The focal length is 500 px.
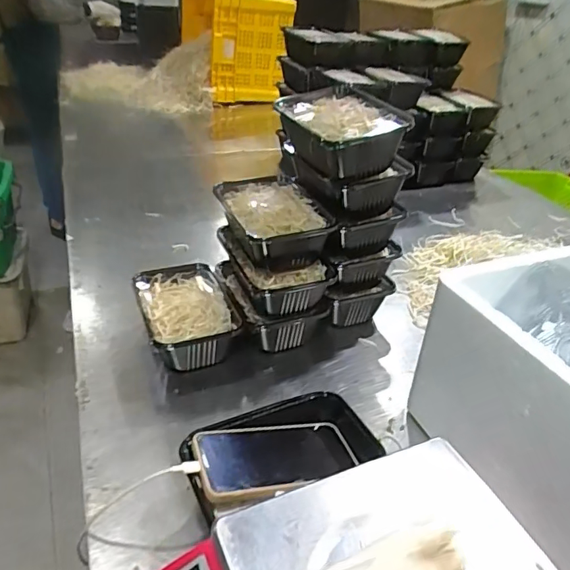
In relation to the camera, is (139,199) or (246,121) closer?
(139,199)

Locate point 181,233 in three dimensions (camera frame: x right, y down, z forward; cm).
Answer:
(-20.1, -9.9, 98.0)

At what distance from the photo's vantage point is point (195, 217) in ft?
3.340

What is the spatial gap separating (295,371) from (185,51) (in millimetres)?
1504

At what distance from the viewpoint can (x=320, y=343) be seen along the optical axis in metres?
0.743

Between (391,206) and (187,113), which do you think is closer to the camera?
(391,206)

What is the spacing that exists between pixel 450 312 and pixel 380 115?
0.266m

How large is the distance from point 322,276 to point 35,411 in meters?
1.441

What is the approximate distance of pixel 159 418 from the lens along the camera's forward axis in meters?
0.621

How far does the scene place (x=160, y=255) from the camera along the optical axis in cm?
96.0

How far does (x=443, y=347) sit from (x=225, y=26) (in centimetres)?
147.9

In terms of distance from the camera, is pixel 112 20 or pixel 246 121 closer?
pixel 246 121

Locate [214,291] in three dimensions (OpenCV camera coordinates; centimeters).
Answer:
(-10.2, 1.0, 73.5)

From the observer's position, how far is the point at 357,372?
2.281 feet

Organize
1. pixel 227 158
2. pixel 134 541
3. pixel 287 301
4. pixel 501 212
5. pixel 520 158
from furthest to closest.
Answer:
pixel 520 158 > pixel 227 158 > pixel 501 212 > pixel 287 301 > pixel 134 541

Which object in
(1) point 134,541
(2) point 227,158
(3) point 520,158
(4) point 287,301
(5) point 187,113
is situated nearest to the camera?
(1) point 134,541

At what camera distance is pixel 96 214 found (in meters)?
1.060

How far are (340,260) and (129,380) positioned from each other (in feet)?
1.066

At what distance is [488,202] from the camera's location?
47.34 inches

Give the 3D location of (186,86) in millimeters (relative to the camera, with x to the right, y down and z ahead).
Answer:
(-352, -710, 1807)

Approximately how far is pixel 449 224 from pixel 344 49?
45.9 cm

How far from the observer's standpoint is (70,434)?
1.640 metres

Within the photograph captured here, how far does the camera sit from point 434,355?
558 millimetres
